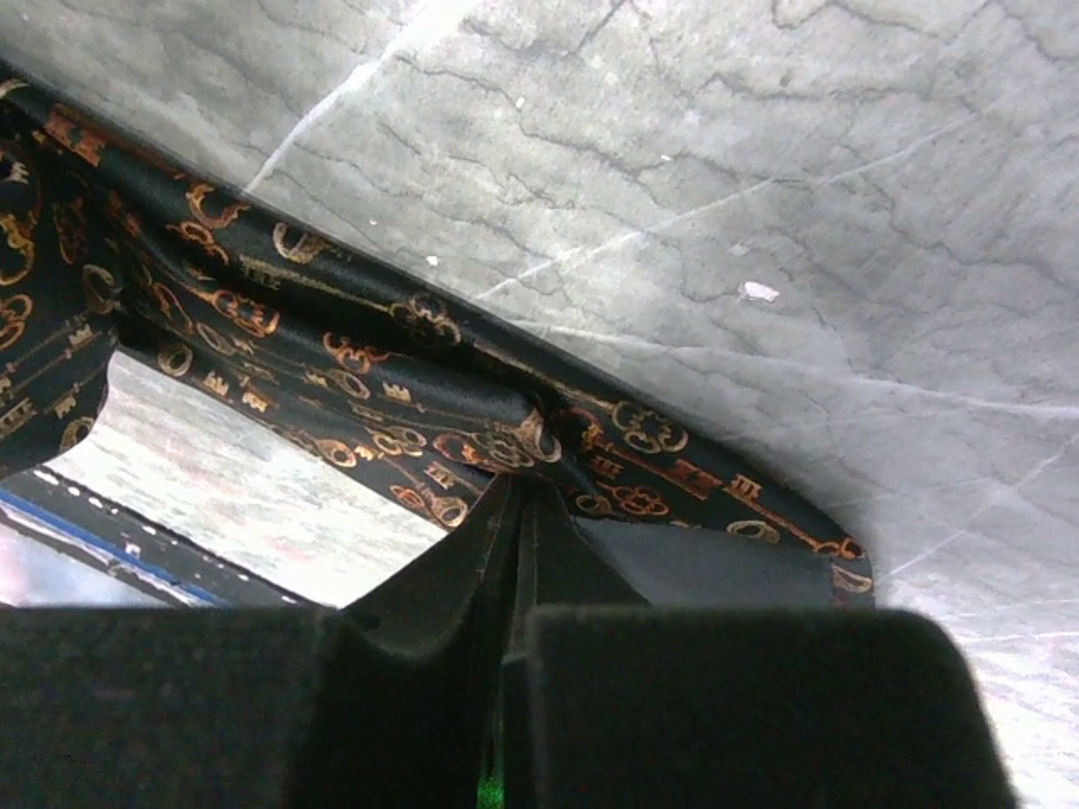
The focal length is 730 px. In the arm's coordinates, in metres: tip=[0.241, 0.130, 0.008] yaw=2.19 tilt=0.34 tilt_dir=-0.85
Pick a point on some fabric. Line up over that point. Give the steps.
Fabric: at (86, 253)
Spot straight below the gripper: (528, 475)
Error right in the image: about -0.072 m
Error up in the image: about 0.049 m
Image right, in the arm's axes = (cos(yaw), sin(yaw)) = (cos(2.19), sin(2.19)) = (-0.580, 0.814)
Image up, in the arm's axes = (-sin(yaw), cos(yaw)) = (-0.814, -0.580)
Move = error right * image right + error up * image up = -0.072 * (-0.580, 0.814) + 0.049 * (-0.814, -0.580) = (0.002, -0.087) m
Target = tip + move = (0.241, 0.130) + (0.002, -0.087) = (0.243, 0.043) m
Distance to move = sqrt(0.002^2 + (-0.087)^2) = 0.087 m
Lined up already (within 0.02 m)? 0.087 >= 0.02, so no
